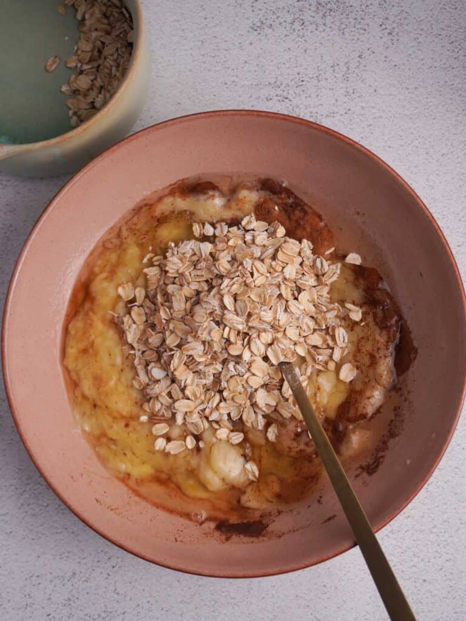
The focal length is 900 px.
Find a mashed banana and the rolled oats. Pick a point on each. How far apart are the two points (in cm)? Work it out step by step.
Mashed banana: pixel (213, 453), depth ≈ 40.5 cm
Rolled oats: pixel (233, 332), depth ≈ 40.2 cm
Gap in the image plane ≈ 5.6 cm
Depth gap = 40.5 - 40.2 = 0.3 cm
Straight-line distance = sqrt(gap in the image plane^2 + depth gap^2) = sqrt(5.6^2 + 0.3^2) = 5.6 cm
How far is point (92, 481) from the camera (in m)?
0.41
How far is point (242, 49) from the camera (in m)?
0.46
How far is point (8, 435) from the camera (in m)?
0.44
